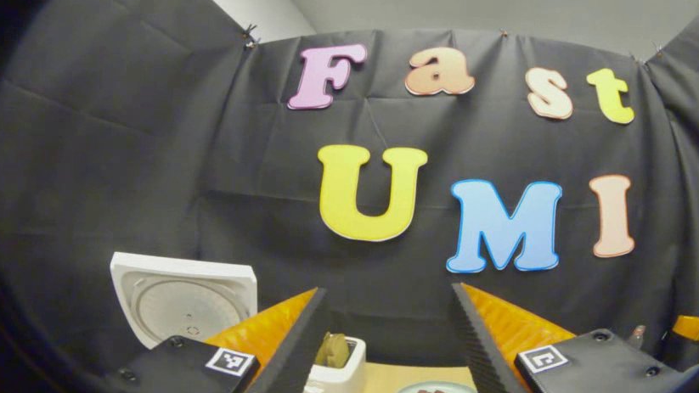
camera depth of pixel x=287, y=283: 88.9 cm.
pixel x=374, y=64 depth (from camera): 93.7 cm.
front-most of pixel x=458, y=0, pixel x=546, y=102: Pixel x=546, y=102.
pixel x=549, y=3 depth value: 123.6 cm.
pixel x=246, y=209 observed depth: 96.4 cm.
